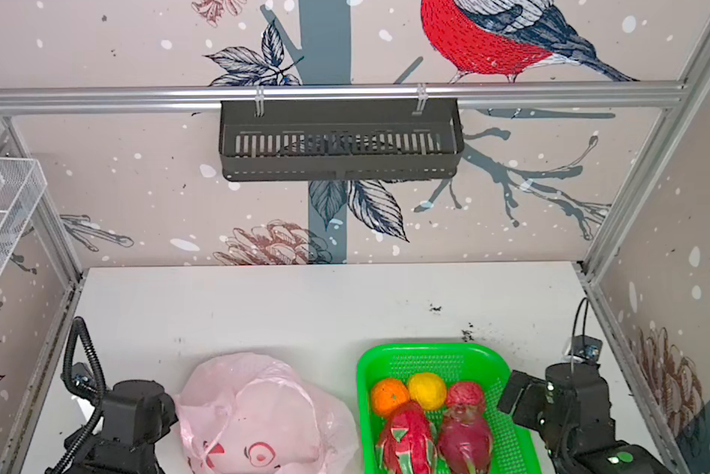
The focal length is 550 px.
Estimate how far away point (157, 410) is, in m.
0.62
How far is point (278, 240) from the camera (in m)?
1.25
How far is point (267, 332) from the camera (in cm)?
113.6
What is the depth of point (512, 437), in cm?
89.3
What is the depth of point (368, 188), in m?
1.15
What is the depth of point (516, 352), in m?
1.11
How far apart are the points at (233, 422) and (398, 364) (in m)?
0.32
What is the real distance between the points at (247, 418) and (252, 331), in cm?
20.8
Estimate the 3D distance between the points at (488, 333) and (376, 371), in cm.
30.1
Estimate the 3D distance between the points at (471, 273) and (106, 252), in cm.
84.3
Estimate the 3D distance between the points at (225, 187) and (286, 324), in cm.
31.6
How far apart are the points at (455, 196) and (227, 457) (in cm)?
71.2
